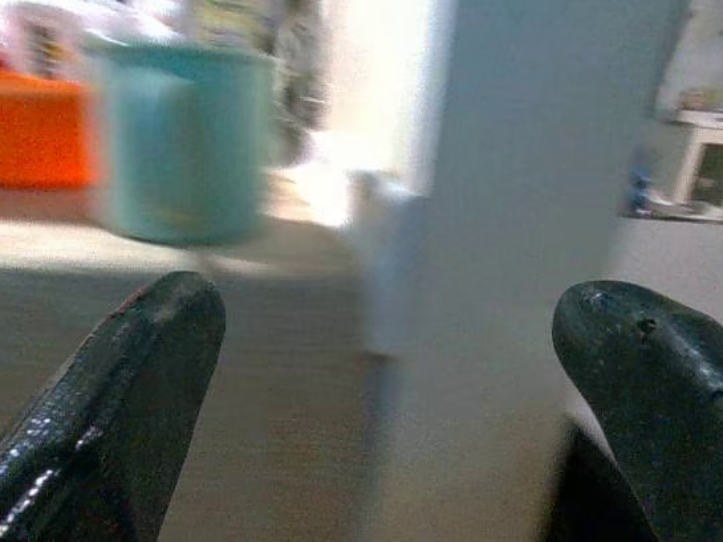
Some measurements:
the mug at (181, 137) depth	21.2 cm
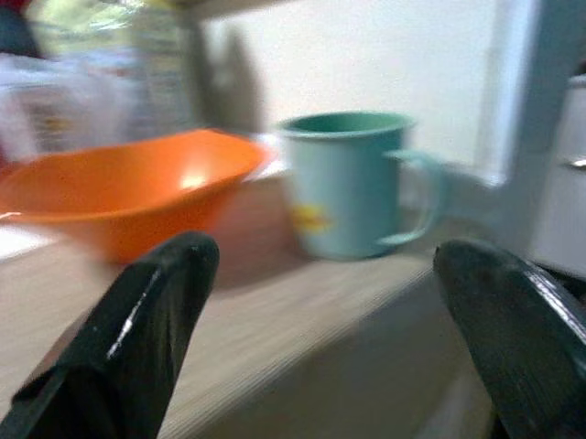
the surface at (330, 139) depth	20.6 cm
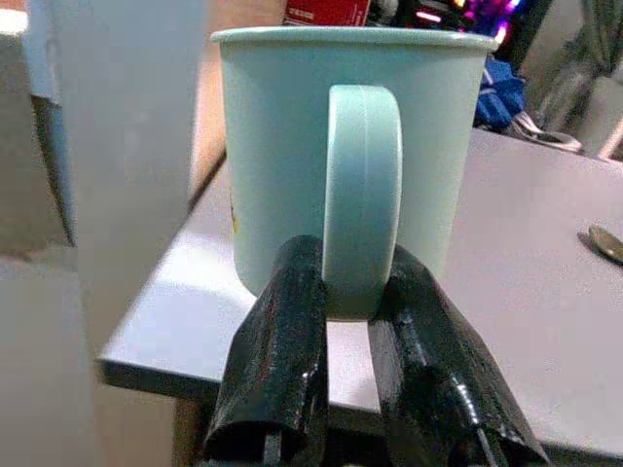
the surface at (173, 140) depth	26.2 cm
